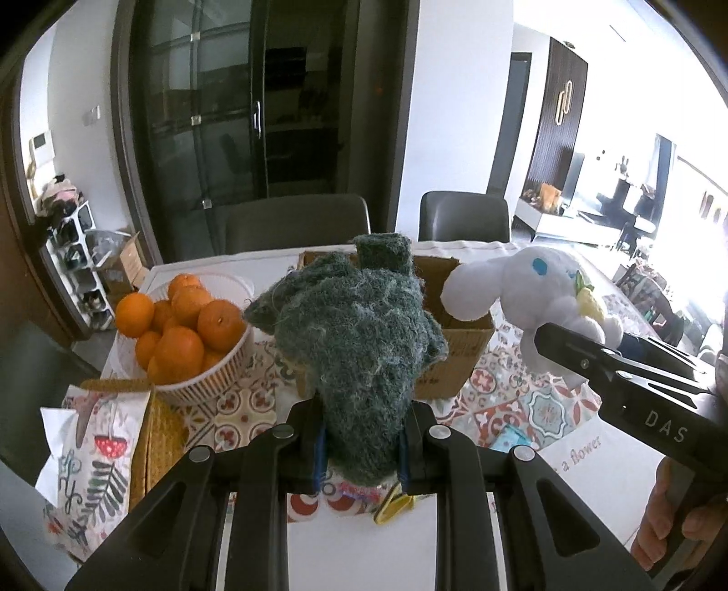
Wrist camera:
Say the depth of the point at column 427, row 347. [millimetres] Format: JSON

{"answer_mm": 100}

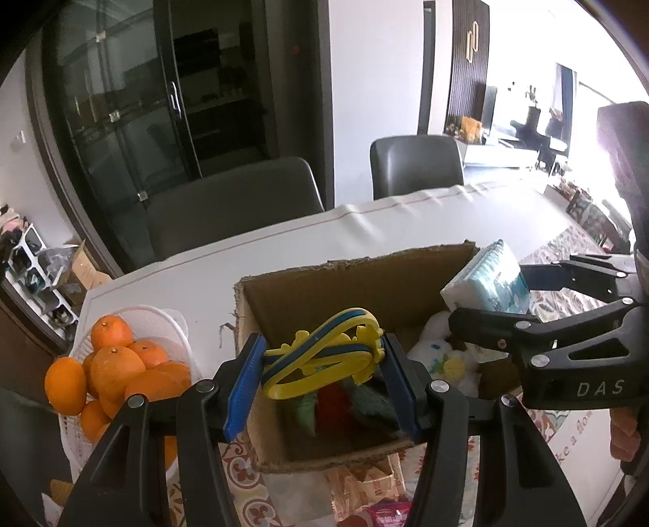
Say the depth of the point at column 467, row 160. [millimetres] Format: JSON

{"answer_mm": 2065}

